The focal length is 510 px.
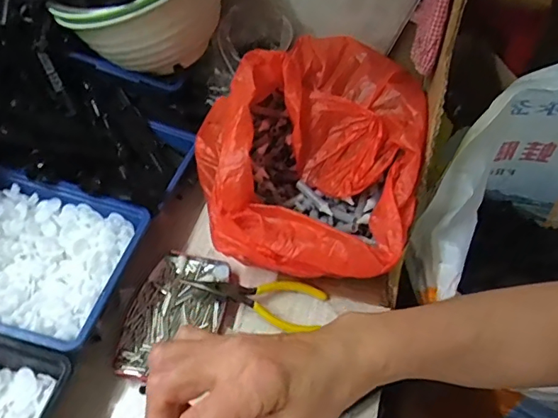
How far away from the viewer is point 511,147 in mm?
753

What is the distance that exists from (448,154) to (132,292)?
76.1cm

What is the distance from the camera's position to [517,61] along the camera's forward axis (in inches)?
50.95

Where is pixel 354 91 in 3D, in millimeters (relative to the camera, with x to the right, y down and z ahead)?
(76, -117, 513)

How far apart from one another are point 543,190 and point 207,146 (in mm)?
598

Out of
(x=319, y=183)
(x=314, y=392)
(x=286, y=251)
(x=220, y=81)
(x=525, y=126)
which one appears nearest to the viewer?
(x=314, y=392)

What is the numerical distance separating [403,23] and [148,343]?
0.407m

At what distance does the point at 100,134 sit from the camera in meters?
0.532

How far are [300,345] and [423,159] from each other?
26.7cm

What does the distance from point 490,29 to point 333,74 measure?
30.59 inches

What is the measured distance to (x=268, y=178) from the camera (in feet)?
1.700

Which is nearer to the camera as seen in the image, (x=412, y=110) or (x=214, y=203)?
(x=214, y=203)

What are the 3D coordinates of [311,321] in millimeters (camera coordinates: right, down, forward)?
(30, 102, 466)

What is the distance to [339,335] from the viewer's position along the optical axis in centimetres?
28.2

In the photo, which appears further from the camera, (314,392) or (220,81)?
(220,81)

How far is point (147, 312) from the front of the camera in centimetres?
45.2

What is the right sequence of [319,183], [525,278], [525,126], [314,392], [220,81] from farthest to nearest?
1. [525,278]
2. [525,126]
3. [220,81]
4. [319,183]
5. [314,392]

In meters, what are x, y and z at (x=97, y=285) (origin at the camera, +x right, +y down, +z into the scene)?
(-0.152, 0.064, 0.431)

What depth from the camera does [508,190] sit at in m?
0.846

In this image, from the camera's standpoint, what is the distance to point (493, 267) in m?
0.804

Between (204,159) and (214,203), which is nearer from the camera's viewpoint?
(214,203)

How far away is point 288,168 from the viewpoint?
533 millimetres

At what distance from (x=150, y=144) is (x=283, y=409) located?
35.7 centimetres
